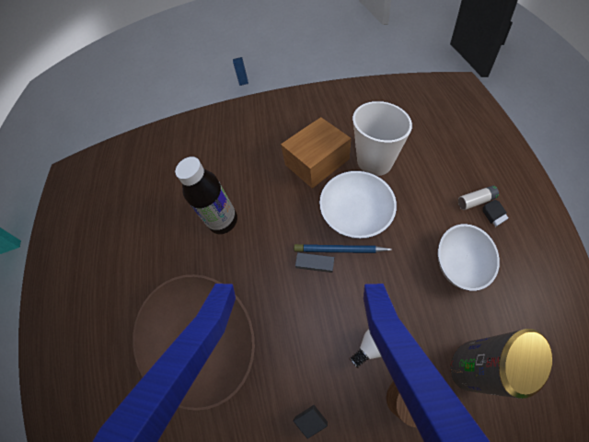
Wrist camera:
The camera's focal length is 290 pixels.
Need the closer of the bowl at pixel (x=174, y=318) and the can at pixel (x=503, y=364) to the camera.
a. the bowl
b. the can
b. the can
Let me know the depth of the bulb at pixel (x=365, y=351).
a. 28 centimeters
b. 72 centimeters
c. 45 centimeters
a. 28 centimeters
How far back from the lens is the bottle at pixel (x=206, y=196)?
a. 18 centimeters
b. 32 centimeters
b. 32 centimeters
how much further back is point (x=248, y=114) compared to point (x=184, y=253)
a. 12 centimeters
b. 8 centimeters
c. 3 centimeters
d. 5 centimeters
a. 12 centimeters
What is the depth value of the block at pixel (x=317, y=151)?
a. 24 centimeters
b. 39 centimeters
b. 39 centimeters
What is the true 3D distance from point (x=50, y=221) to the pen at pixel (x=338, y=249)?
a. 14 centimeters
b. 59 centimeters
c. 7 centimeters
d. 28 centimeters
b. 59 centimeters
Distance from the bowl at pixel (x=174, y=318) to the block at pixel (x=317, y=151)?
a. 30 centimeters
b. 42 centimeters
a. 30 centimeters
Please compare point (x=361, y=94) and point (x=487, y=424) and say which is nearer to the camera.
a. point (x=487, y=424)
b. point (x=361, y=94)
a. point (x=487, y=424)
